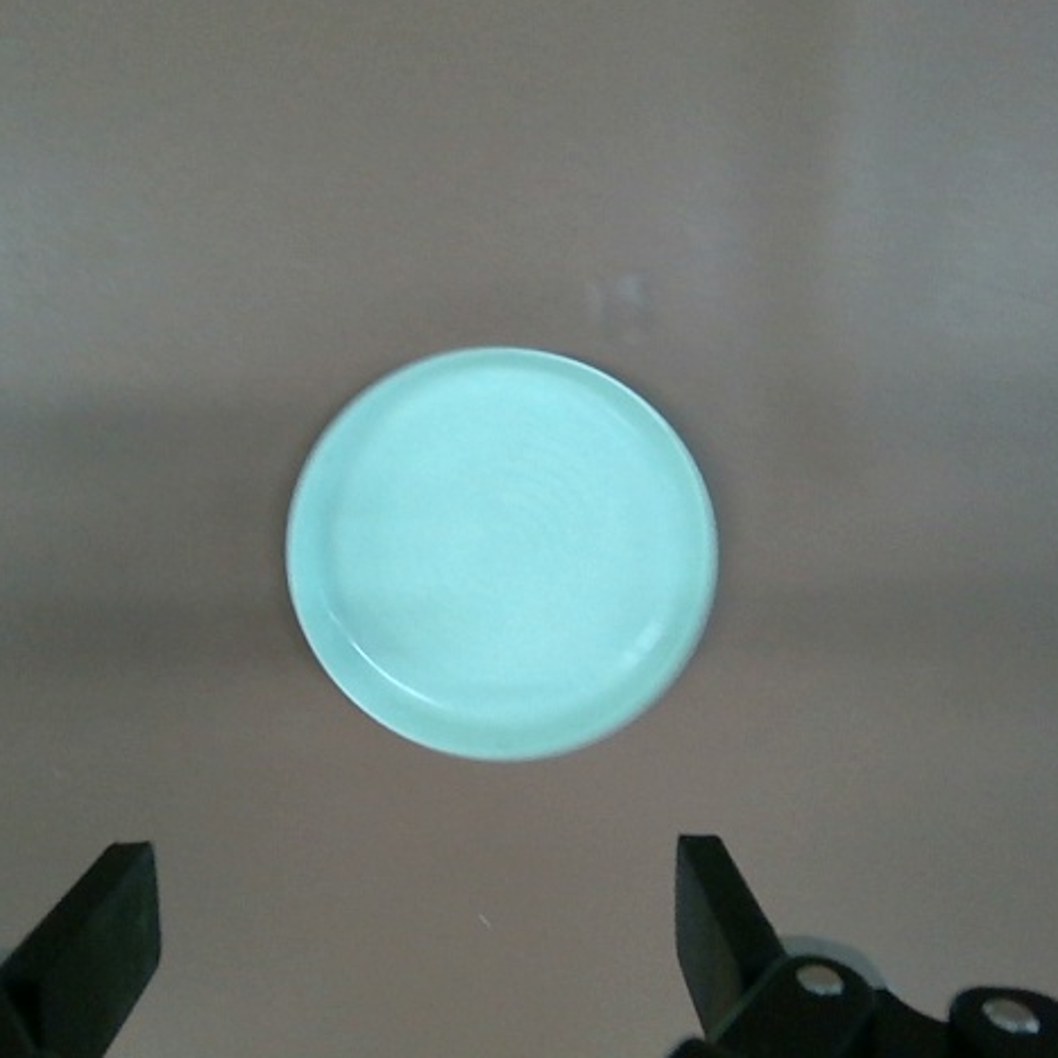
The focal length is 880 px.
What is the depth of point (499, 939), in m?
0.442
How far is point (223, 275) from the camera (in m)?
0.373
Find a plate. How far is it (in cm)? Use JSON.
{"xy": [501, 524], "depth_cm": 39.6}
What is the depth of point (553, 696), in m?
0.412
